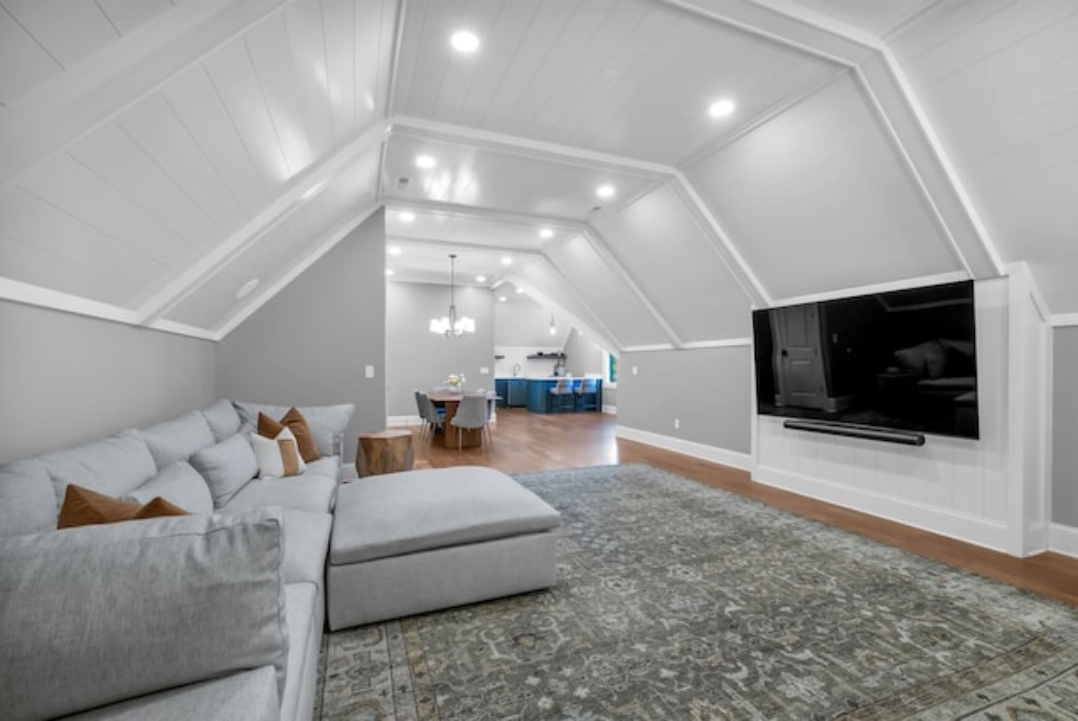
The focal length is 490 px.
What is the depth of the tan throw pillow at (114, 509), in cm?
129.2
